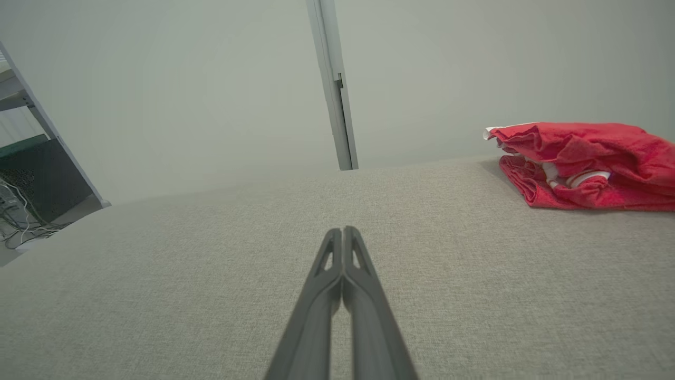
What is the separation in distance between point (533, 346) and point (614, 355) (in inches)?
1.70

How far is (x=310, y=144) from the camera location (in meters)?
0.767

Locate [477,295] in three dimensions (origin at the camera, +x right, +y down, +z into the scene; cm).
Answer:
(10.3, 6.3, 18.9)

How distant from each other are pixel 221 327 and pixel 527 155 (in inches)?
13.21

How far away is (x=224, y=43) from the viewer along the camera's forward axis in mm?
654

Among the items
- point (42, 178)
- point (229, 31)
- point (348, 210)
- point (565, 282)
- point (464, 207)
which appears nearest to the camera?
point (565, 282)

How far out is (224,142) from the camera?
0.799m

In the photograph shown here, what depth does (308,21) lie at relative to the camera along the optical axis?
0.608 meters

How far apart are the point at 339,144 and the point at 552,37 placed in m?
0.538

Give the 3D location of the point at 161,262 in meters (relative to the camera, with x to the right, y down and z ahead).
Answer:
(-0.202, 0.060, 0.297)

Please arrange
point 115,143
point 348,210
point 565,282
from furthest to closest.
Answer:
point 115,143
point 348,210
point 565,282

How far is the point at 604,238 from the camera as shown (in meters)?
0.213

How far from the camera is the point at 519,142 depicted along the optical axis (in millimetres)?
289

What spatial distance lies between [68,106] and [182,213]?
808 mm

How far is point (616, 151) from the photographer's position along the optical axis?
0.735 feet

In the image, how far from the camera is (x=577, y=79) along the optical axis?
0.562 meters

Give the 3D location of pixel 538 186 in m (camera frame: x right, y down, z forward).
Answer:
(0.210, -0.025, 0.265)

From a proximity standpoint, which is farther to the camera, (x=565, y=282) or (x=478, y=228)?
(x=478, y=228)

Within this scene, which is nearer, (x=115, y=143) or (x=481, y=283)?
(x=481, y=283)

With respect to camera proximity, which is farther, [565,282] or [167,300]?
[167,300]

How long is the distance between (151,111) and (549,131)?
960mm

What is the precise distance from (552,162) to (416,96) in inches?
18.24

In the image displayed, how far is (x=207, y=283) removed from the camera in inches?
9.91
